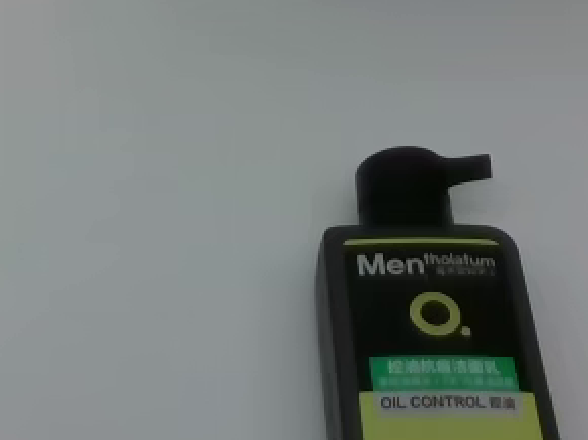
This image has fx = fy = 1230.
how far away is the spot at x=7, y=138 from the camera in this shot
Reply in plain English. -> Looks like 47 cm.
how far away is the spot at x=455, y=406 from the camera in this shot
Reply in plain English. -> Looks like 38 cm.
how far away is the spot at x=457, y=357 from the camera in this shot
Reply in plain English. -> Looks like 39 cm.
